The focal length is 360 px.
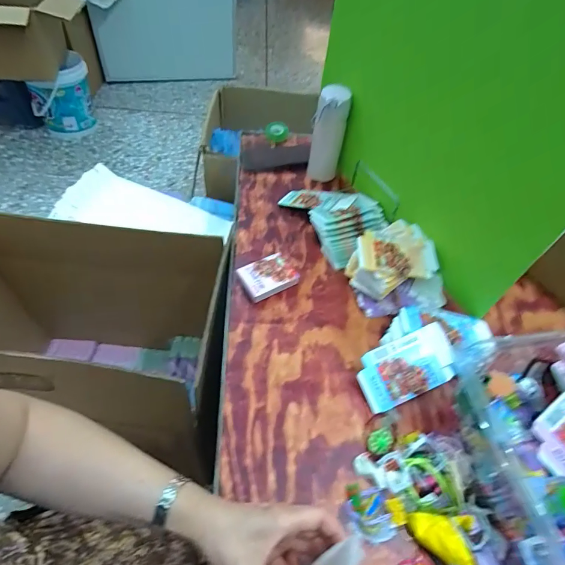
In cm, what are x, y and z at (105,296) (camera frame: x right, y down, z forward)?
(-42.9, 3.5, 88.6)

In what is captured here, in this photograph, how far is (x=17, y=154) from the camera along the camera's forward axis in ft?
6.081

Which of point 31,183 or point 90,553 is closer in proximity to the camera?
point 90,553

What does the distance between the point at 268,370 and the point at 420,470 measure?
9.45 inches

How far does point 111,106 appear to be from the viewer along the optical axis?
2149 mm

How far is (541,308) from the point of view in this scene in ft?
2.238

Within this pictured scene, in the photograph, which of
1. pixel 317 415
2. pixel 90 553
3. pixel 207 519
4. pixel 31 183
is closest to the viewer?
pixel 207 519

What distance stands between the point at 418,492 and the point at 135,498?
332 mm

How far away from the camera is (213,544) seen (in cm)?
31.6

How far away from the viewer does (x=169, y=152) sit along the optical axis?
1896 mm

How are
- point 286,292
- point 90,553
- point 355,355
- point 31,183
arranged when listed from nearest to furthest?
point 90,553, point 355,355, point 286,292, point 31,183

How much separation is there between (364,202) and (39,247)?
2.252 feet

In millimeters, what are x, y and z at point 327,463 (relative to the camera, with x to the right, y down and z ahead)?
(59, 238, 480)

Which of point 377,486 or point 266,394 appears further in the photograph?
point 266,394

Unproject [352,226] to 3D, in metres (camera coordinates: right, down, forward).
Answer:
(0.137, -0.109, 0.709)

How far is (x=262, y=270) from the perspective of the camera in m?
0.643

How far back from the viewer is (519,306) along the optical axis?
682 millimetres

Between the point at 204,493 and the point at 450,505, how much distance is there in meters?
0.300

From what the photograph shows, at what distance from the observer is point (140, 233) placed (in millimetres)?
696

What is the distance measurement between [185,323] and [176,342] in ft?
0.332

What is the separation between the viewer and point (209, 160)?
3.427 feet

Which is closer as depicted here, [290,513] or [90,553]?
[290,513]

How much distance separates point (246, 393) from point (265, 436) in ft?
0.212
